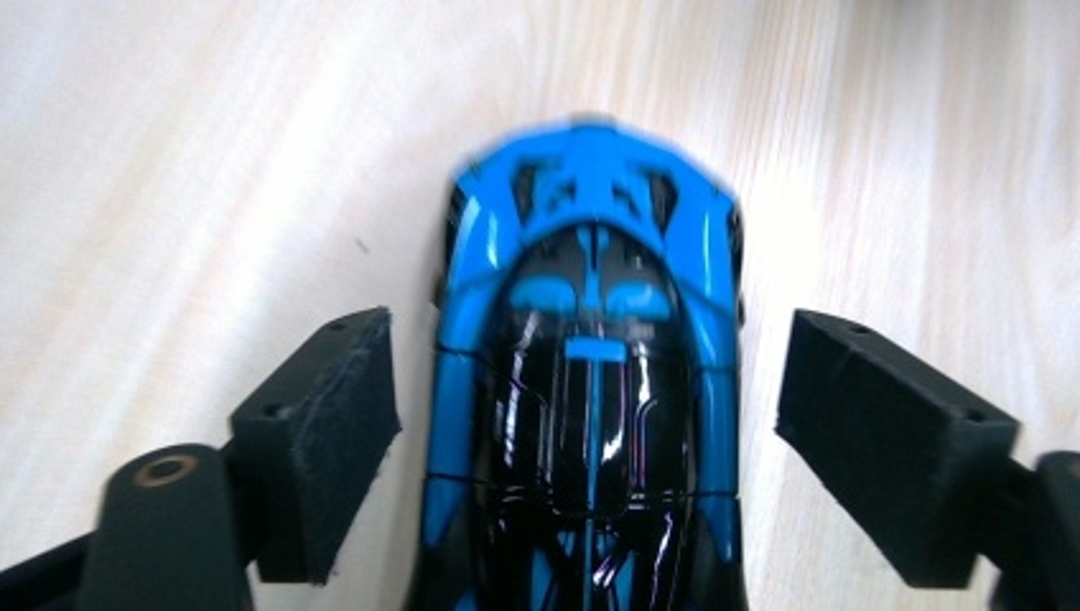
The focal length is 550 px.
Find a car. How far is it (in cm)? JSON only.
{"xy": [579, 518], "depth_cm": 8.1}
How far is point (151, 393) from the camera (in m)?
0.13
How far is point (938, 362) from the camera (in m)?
0.14
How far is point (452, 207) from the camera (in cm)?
12.3
